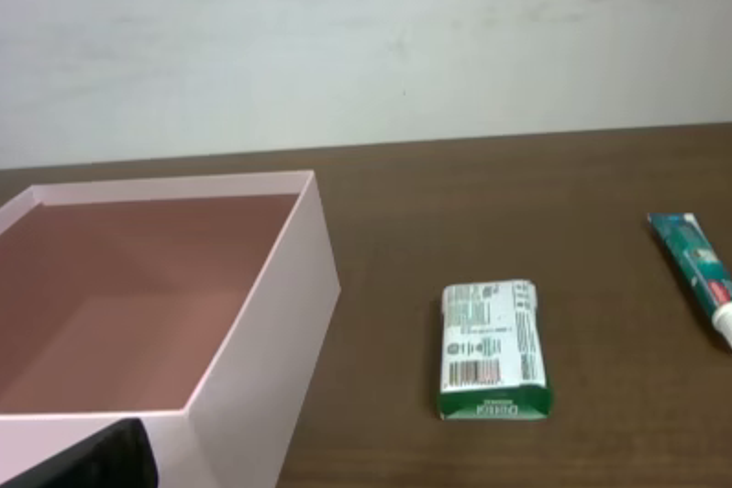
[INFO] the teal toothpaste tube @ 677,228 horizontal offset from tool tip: 0.164 m right
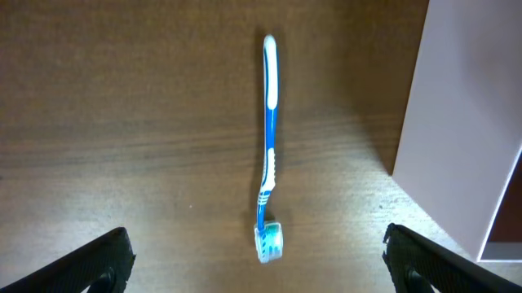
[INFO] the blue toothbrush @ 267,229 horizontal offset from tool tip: 0.005 m right
